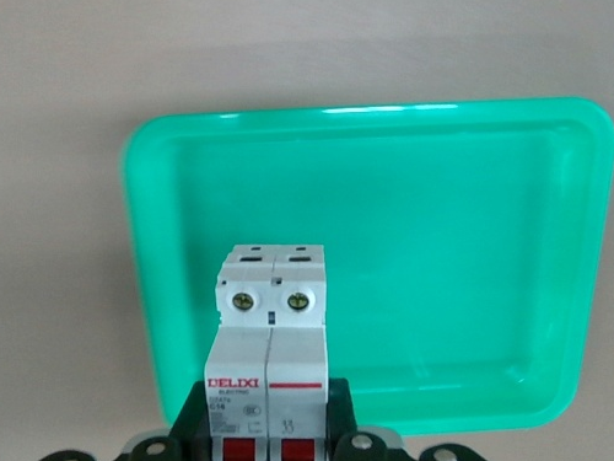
(1) Where in the image can you see a green tray? Answer in JSON.
Solution: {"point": [457, 241]}
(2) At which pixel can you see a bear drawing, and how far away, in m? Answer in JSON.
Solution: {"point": null, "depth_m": null}
(3) Is the breaker or the point at (536,81) the nearer one? Answer in JSON.
Solution: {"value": "breaker"}
